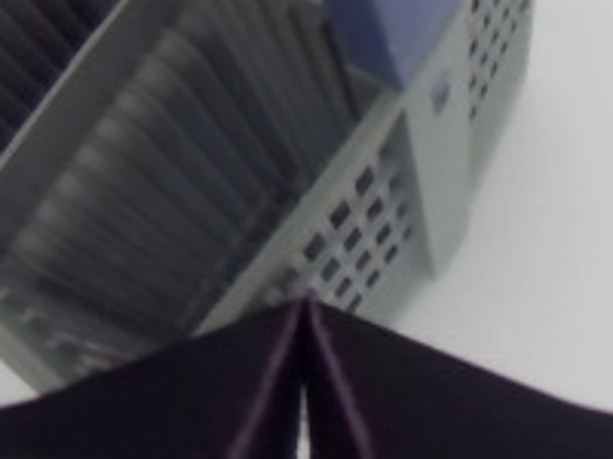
Tell me how much more distant the basket seen at column 96, row 78 is than the spot at column 393, row 390. A rough figure will do. ~86 mm
Which object, the spot at column 540, row 160 or the spot at column 455, row 84, has more distance to the camera? the spot at column 540, row 160
The spot at column 160, row 68 or the spot at column 467, row 335: which one is farther away from the camera? the spot at column 467, row 335
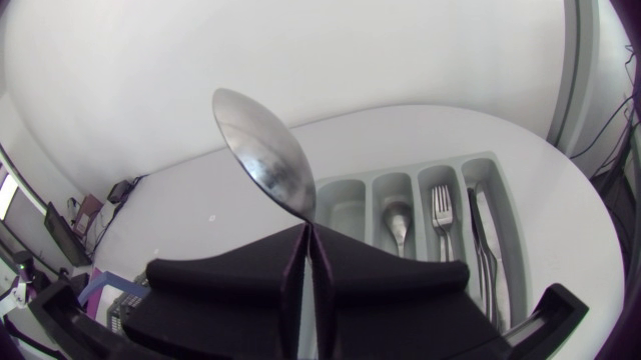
Which object, the spot at column 422, row 16 or the fork seen at column 443, row 210, has more distance to the camera? the spot at column 422, row 16
The spoon seen at column 395, row 221 or the organizer seen at column 346, row 191: which one is farther away from the camera? the organizer
